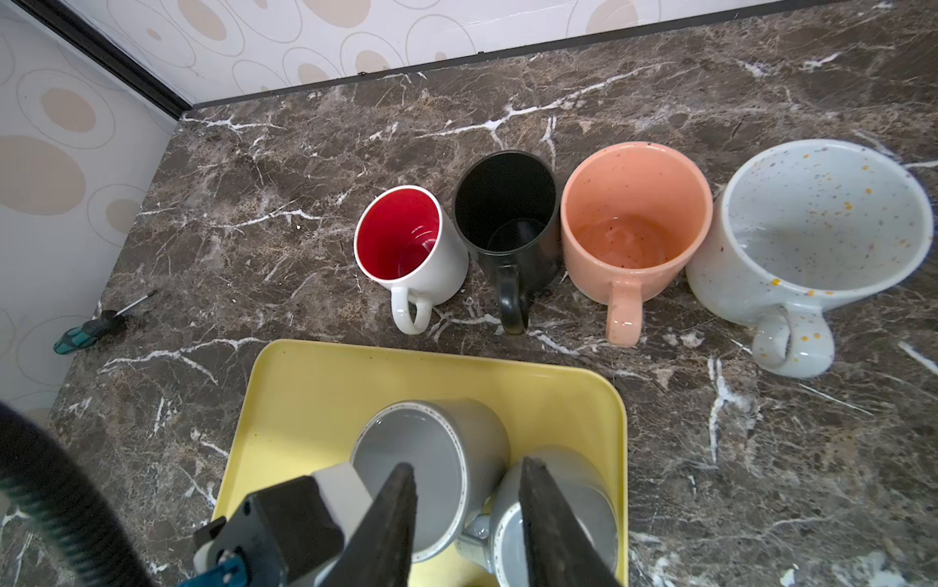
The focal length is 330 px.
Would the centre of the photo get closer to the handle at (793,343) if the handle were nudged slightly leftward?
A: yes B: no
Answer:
A
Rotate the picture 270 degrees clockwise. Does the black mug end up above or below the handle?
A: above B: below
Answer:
B
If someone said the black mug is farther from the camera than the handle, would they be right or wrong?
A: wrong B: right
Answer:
B
